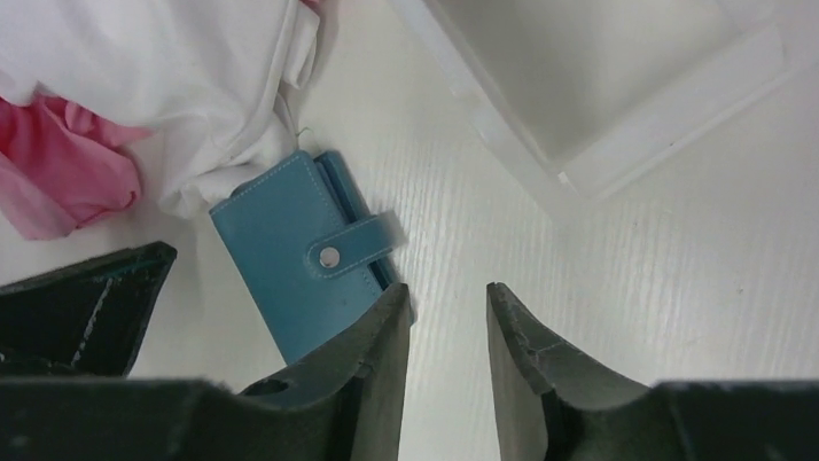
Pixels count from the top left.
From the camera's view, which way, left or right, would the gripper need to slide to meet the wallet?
Left
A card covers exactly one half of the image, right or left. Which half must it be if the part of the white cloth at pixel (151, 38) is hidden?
Left
